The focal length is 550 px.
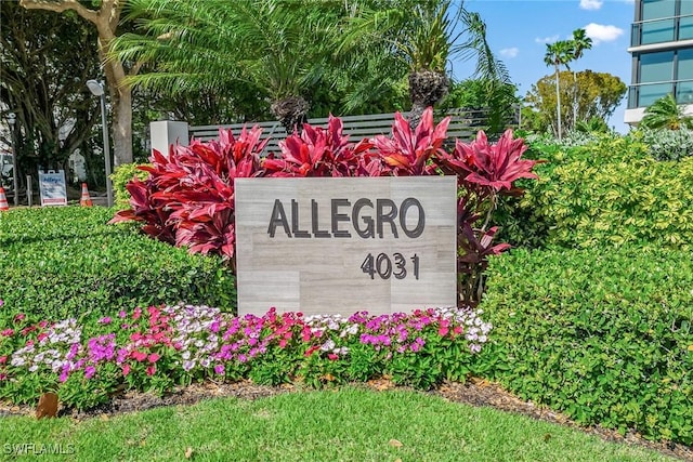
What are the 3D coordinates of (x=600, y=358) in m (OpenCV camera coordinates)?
(1.37, 0.69, 2.94)

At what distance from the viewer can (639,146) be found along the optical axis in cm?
472

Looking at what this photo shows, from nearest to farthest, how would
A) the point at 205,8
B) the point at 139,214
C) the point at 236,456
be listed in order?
the point at 236,456 < the point at 139,214 < the point at 205,8

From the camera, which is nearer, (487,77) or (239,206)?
(239,206)

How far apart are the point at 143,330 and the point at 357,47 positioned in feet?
25.5

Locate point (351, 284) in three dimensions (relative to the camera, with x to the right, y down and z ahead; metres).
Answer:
(0.04, 0.39, 4.05)

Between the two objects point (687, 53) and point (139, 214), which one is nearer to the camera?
point (139, 214)

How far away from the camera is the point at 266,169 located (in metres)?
4.75

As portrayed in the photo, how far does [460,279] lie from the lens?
14.5 feet

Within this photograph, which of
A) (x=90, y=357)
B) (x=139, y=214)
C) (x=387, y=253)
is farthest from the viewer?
(x=139, y=214)

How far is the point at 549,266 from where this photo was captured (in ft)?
11.9

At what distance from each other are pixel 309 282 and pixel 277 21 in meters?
6.50

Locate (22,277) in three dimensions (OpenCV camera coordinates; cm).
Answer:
(-227, 33, 381)

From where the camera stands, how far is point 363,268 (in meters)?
4.04

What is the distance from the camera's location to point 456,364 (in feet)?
11.5

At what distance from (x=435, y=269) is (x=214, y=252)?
1.87 meters

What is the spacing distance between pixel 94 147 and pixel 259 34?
788 inches

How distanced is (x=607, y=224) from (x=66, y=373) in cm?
408

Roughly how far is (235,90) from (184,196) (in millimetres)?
14987

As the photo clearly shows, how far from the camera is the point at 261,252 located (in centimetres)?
412

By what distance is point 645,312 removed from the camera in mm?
2850

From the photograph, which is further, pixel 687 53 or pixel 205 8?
pixel 687 53

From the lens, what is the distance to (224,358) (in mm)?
3473
